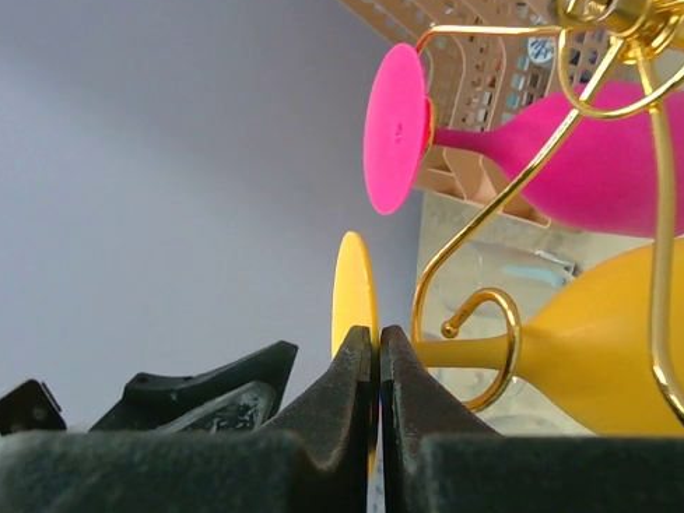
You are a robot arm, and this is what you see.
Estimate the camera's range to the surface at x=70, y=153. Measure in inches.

29.4 in from the camera.

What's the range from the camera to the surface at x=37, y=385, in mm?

Looks like 342 mm.

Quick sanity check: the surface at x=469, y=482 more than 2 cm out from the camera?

yep

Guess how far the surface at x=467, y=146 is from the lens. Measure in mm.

I'd estimate 253 mm.

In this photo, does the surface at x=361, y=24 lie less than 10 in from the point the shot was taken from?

nope

